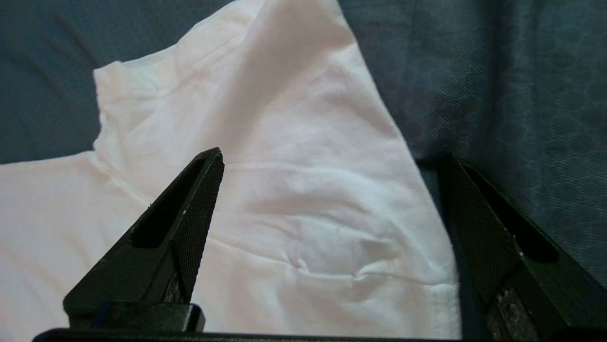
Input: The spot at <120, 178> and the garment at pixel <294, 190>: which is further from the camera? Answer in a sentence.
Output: Ranking the spot at <120, 178> and the garment at pixel <294, 190> by depth, the farther comes out as the spot at <120, 178>.
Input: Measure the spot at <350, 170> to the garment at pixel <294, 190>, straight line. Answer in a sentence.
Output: The distance from the spot at <350, 170> to the garment at pixel <294, 190> is 3.1 centimetres.
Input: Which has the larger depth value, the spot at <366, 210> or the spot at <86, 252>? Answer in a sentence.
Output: Of the pair the spot at <366, 210> and the spot at <86, 252>, the one farther out is the spot at <86, 252>.
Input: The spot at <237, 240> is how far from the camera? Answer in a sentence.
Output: Seen from the camera, the spot at <237, 240> lies at a depth of 17.1 centimetres.
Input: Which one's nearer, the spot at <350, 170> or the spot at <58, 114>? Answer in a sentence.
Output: Measured from the camera, the closer of the spot at <350, 170> and the spot at <58, 114> is the spot at <350, 170>.
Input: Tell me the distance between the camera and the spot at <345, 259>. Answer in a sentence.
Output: From the viewpoint of this photo, the spot at <345, 259> is 13.7 centimetres away.
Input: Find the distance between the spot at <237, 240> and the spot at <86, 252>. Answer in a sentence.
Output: As the crow flies, the spot at <237, 240> to the spot at <86, 252> is 16.4 centimetres.
